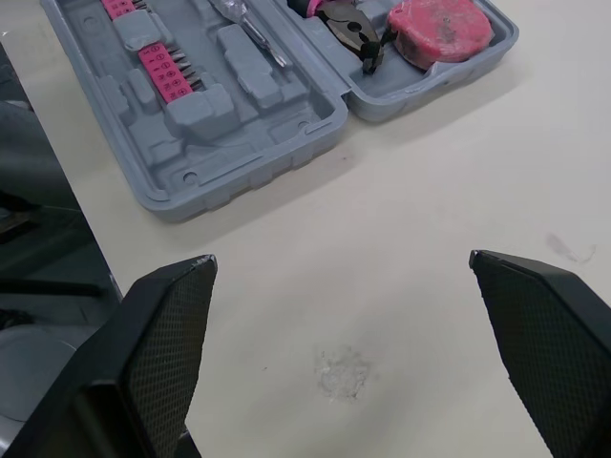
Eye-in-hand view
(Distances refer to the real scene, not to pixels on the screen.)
distance from the spot at pixel [416, 252] to the spot at pixel [341, 336]? 5.9 cm.
which one closer to camera, the spot at pixel [416, 252] or the spot at pixel [266, 434]? The spot at pixel [266, 434].
Can you measure the spot at pixel [263, 20] to the spot at pixel [192, 236]? 14.5 cm.
What's the distance to the spot at pixel [197, 94] from the camera position? 20.9 cm.
The spot at pixel [235, 125] and the spot at pixel [341, 336]: which one is nearer to the camera? The spot at pixel [341, 336].
